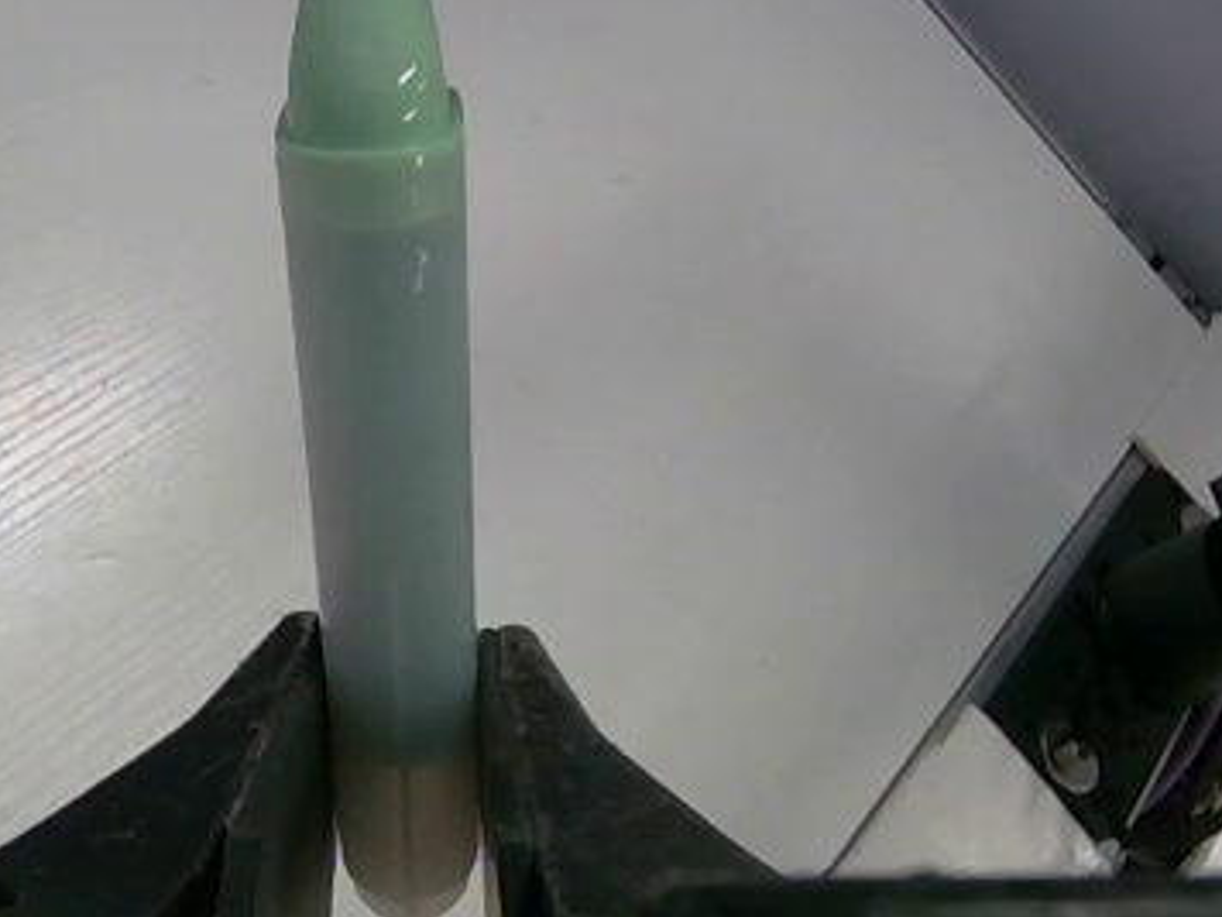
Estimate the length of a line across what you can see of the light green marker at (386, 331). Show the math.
Actual size ≈ 1.3 cm
Edges: (296, 335), (464, 328)
Size in the image = √((464 − 296)² + (335 − 328)²) = 168 px
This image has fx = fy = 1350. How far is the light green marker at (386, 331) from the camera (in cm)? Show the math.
Depth = focal length × actual size ÷ size in the image = 1350 × 1.3 ÷ 168 = 10.4 cm
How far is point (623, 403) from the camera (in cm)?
49.9
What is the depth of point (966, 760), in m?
0.50
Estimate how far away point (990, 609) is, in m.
0.55
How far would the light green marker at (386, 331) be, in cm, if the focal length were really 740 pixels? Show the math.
Depth = focal length × actual size ÷ size in the image = 740 × 1.3 ÷ 168 = 5.7 cm
